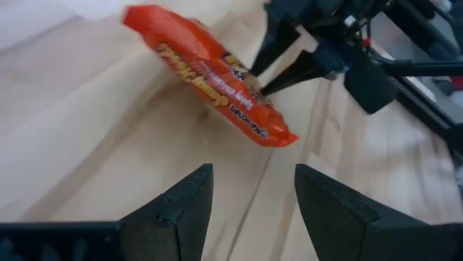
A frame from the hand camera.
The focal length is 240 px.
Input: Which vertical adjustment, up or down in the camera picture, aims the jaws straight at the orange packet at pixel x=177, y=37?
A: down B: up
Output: B: up
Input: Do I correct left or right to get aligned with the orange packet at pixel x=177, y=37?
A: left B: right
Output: A: left
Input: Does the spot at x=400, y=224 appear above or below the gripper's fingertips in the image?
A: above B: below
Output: B: below
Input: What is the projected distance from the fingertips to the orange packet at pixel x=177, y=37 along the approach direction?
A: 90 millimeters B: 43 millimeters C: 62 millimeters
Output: A: 90 millimeters
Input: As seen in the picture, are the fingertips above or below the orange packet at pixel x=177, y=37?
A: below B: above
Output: A: below
